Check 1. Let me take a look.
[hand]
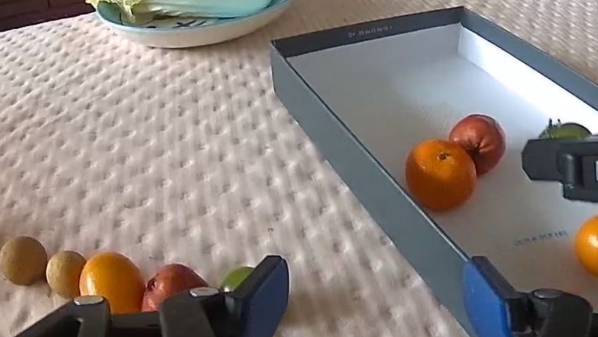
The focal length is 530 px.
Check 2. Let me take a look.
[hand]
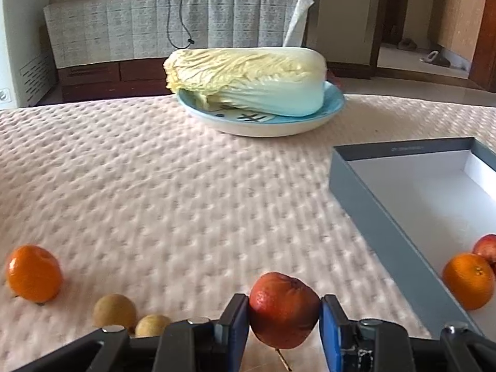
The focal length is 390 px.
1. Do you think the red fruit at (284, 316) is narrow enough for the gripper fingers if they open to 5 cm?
yes
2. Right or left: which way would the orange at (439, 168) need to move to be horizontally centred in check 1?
left
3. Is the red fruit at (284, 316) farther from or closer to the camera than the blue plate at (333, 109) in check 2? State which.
closer
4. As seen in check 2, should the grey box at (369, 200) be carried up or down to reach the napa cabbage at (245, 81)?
up
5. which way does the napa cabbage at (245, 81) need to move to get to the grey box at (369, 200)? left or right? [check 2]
right
